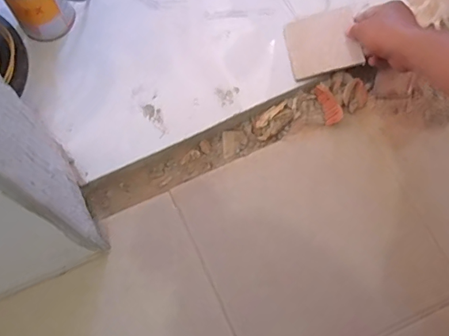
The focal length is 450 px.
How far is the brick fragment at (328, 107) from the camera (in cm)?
66.2
